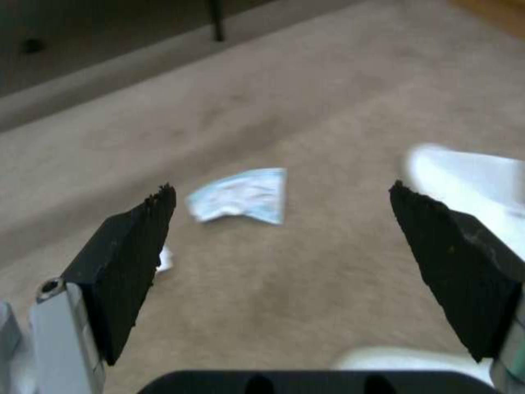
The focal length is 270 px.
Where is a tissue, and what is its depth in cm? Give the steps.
Pixel: (241, 194)
Edge pixels: (190, 193), (285, 196)
Span in pixels = sqrt((285 - 190)**2 + (196 - 193)**2) = 95 px
Physical span ~ 16.0 cm
Distance = focal length * physical span / span in pixels = 270 * 16.0 / 95 = 45.5 cm
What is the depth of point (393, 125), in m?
0.508
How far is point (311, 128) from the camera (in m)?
0.527
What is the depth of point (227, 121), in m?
0.564
